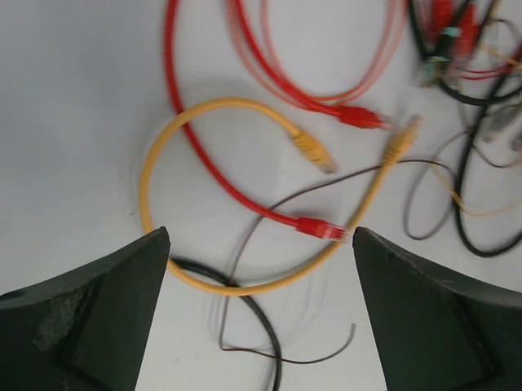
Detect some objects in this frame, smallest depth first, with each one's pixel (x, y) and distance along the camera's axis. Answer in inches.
red ethernet cable: [360, 117], 9.0 in
red ethernet cable: [321, 229], 9.4 in
yellow ethernet cable: [400, 142], 9.8 in
thin yellow wire: [459, 202], 12.1 in

